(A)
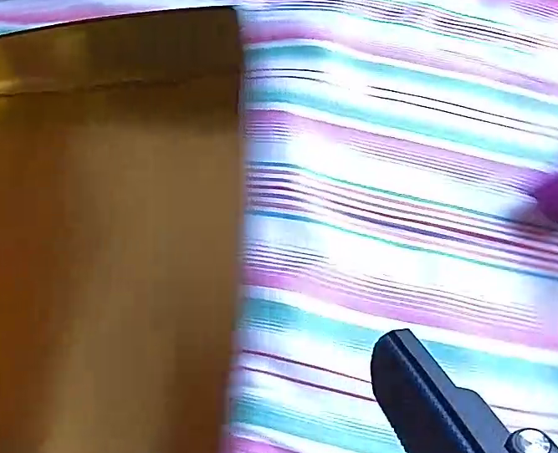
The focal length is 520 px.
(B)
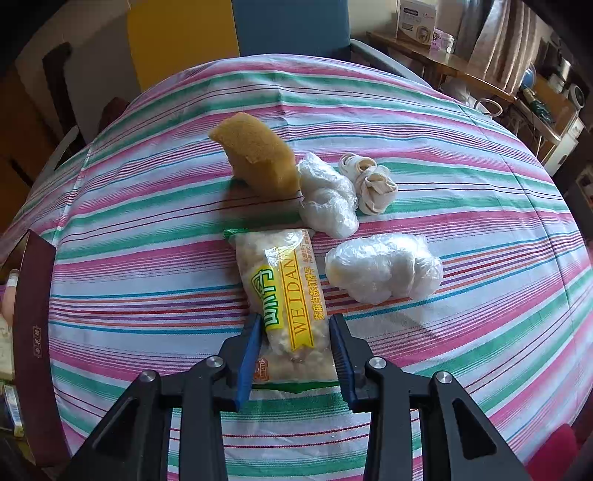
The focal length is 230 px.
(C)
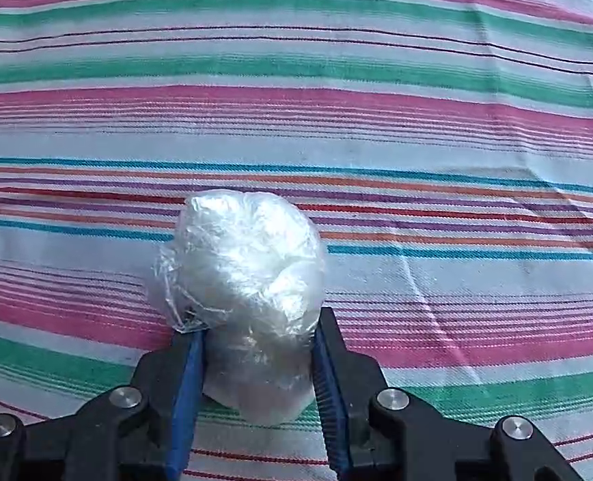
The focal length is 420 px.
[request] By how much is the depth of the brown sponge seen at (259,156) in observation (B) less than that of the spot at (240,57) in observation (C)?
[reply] 3.7 cm
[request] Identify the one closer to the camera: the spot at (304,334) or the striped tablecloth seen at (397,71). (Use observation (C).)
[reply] the spot at (304,334)
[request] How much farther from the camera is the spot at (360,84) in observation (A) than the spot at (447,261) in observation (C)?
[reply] 17.1 cm
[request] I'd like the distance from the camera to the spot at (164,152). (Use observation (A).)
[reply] 29.1 cm
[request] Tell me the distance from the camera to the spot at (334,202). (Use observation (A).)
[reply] 26.6 cm
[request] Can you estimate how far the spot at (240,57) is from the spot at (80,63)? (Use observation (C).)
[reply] 8.1 cm
